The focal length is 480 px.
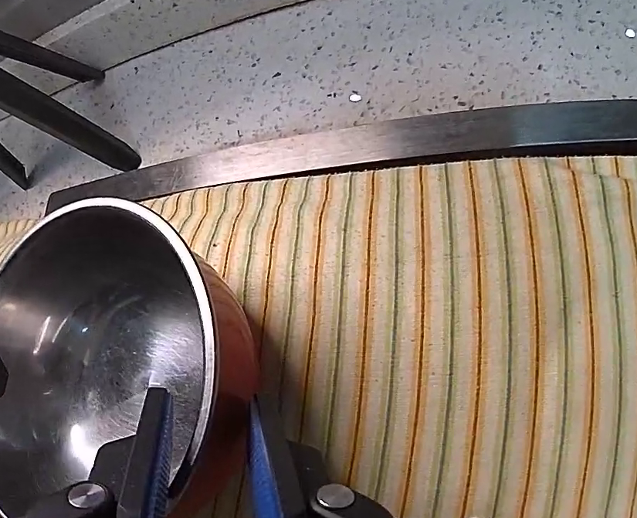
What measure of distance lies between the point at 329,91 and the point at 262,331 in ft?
0.420

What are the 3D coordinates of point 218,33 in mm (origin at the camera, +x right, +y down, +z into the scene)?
(-55, -141, 271)

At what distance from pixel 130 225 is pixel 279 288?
5.7 cm

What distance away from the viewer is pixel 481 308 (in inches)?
5.63

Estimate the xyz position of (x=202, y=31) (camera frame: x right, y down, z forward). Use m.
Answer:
(-0.066, -0.145, 0.272)

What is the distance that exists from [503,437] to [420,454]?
2.6cm

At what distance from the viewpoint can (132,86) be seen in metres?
0.287

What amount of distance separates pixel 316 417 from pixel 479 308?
62 millimetres

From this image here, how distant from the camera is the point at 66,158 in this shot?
0.290 metres

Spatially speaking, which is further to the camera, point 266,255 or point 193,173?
point 193,173

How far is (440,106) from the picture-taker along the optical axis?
206 millimetres

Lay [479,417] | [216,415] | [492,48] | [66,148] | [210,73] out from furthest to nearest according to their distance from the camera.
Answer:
[66,148] > [210,73] > [492,48] > [479,417] > [216,415]

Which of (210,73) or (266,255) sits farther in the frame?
(210,73)

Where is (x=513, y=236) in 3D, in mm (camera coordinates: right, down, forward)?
(64, -8, 146)

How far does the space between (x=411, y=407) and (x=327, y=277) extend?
52 mm

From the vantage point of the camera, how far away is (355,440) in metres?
0.142

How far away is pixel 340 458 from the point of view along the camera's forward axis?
0.463 ft

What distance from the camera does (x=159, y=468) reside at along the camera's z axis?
0.267ft

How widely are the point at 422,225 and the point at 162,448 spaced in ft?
0.359

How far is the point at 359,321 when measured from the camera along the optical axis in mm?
155

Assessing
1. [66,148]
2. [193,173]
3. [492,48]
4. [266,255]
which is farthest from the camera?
[66,148]

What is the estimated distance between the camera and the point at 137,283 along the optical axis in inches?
6.20
